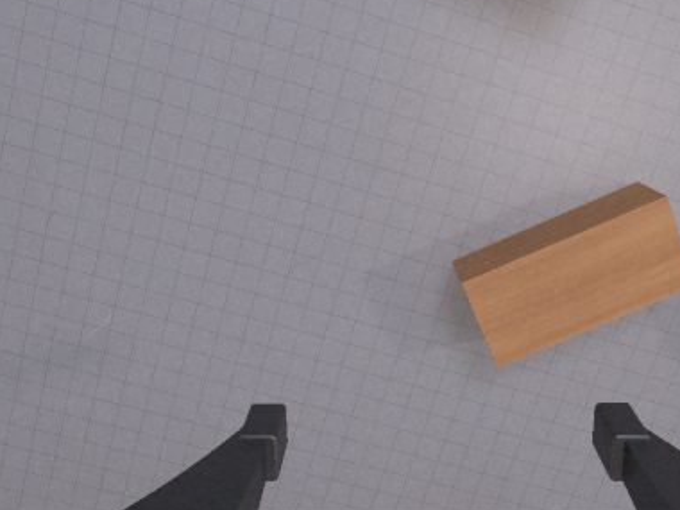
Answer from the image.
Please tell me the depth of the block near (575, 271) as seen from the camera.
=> 24.2 centimeters
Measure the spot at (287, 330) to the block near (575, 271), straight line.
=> 10.5 centimeters
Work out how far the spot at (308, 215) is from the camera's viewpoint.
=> 26.6 centimeters
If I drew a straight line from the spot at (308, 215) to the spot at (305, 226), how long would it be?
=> 0.4 centimeters
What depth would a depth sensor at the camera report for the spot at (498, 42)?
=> 24.8 centimeters
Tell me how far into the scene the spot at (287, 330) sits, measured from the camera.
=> 27.7 centimeters
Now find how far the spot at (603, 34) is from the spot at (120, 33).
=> 16.0 centimeters
